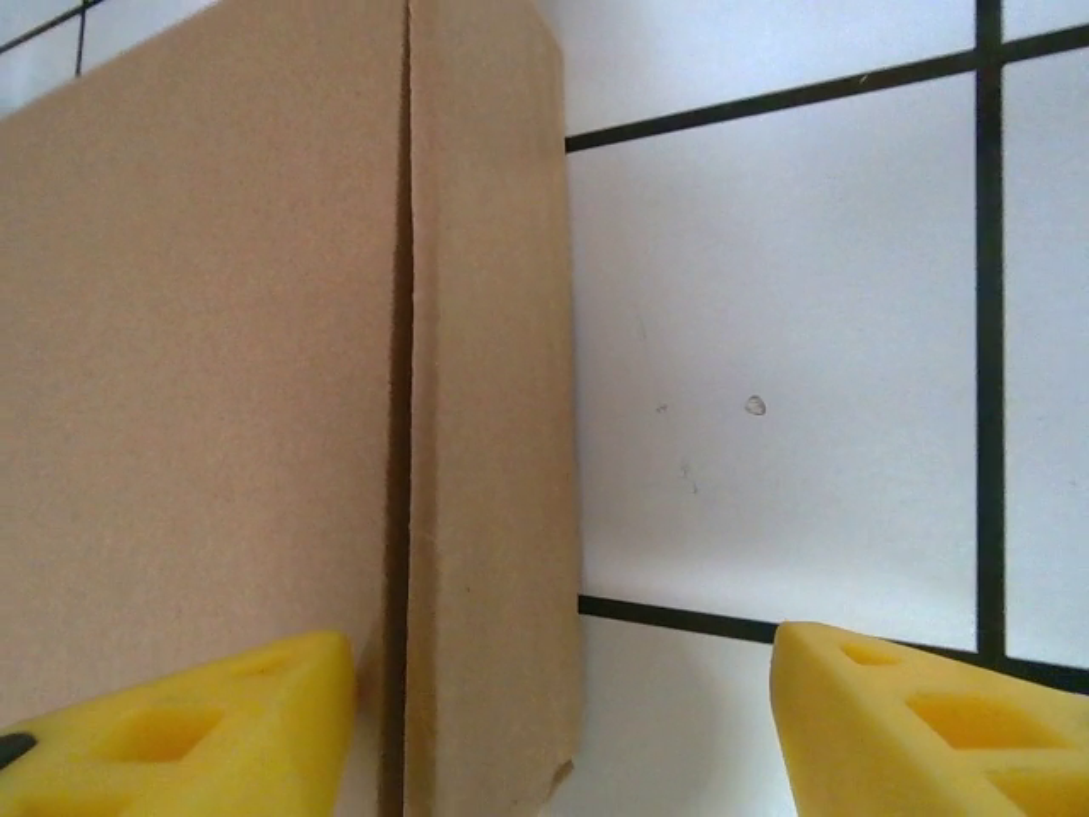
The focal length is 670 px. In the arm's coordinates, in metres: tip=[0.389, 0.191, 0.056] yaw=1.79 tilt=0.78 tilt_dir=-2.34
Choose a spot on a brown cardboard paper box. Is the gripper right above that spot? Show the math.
Brown cardboard paper box: pixel (285, 222)
Where the gripper would land: (666, 622)
Gap right in the picture ≈ -0.046 m
Gap up in the picture ≈ 0.072 m
Picture right, in the arm's axes = (cos(yaw), sin(yaw)) = (cos(1.79), sin(1.79)) = (-0.217, 0.976)
Picture up, in the arm's axes = (-sin(yaw), cos(yaw)) = (-0.976, -0.217)
Move = gap right × picture right + gap up × picture up = -0.046 × (-0.217, 0.976) + 0.072 × (-0.976, -0.217) = (-0.060, -0.061) m
Target = tip + move = (0.389, 0.191) + (-0.060, -0.061) = (0.329, 0.130) m
Length of the move = √((-0.060)² + (-0.061)²) = 0.086 m
Lined up (within 0.02 m)? 0.086 ≥ 0.02, so no
